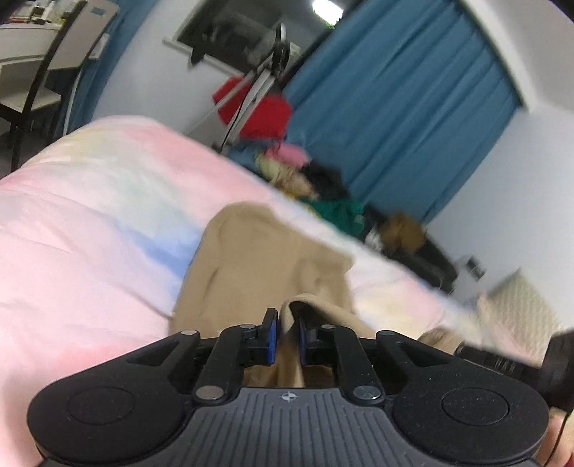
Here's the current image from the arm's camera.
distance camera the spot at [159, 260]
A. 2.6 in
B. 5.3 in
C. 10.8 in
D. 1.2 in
C.
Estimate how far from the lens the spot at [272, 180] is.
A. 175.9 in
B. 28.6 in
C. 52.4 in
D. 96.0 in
C.
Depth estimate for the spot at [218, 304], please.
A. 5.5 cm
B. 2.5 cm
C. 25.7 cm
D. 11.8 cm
C.
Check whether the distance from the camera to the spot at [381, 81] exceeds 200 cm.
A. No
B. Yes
A.
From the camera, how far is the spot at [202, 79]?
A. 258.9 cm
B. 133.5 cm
B.
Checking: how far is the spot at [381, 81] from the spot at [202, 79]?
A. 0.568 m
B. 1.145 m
B.
